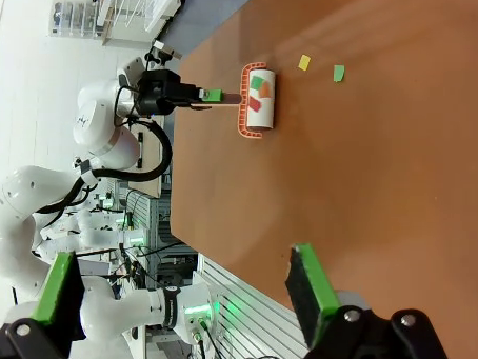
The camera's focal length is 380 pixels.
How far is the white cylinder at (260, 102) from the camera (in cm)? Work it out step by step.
Physical size: about 11.0 cm
Edges: (259, 131), (262, 70)
Size in the image = sqrt((262 - 259)^2 + (131 - 70)^2) = 61 px
Distance from the camera = focal length * physical size / size in the image = 380 * 11.0 / 61 = 68.5 cm
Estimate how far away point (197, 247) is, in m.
1.096
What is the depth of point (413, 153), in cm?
37.9
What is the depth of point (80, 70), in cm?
371.1
